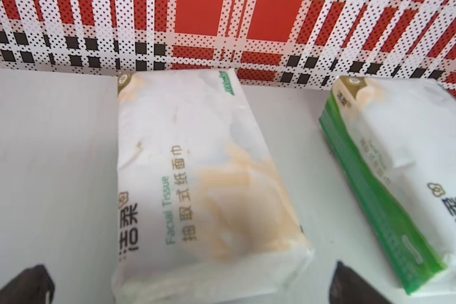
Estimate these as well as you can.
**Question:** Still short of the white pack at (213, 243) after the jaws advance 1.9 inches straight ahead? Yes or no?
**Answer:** no

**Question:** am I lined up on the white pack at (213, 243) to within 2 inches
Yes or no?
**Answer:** yes

